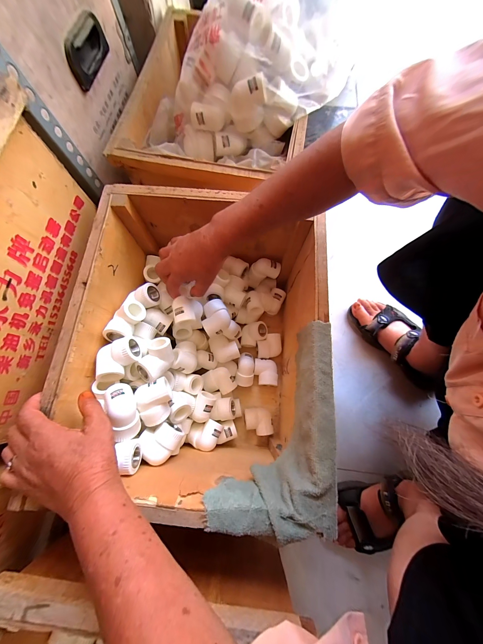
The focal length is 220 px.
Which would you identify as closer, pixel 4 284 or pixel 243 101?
pixel 4 284

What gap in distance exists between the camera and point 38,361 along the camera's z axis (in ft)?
1.045

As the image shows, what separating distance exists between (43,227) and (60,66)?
0.746ft

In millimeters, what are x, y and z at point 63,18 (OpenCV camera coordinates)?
(-248, -422, 310)

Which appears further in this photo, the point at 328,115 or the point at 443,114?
the point at 328,115

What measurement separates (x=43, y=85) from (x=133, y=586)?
1.797ft

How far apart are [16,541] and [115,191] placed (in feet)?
1.634

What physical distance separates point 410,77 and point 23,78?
425mm

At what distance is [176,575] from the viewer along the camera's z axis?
0.557ft

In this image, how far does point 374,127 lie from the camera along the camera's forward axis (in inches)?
7.86

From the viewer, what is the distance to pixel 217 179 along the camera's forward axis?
0.363 meters

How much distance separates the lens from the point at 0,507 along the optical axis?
0.263 metres

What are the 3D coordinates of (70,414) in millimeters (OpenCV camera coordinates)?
(-217, 117, 282)

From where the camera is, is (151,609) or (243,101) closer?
(151,609)

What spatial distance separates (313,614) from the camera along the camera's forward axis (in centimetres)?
41.0

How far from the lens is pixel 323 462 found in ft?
0.801

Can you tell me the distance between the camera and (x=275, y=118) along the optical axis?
0.378 meters

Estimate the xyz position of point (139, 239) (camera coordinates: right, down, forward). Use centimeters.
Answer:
(-19.1, -15.5, 41.7)

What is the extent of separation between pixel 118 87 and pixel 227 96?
0.787 ft

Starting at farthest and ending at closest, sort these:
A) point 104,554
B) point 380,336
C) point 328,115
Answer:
point 328,115, point 380,336, point 104,554

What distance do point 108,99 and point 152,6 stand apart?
278mm

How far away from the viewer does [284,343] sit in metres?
0.509

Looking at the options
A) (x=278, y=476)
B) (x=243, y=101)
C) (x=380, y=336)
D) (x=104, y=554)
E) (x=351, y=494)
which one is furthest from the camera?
(x=380, y=336)
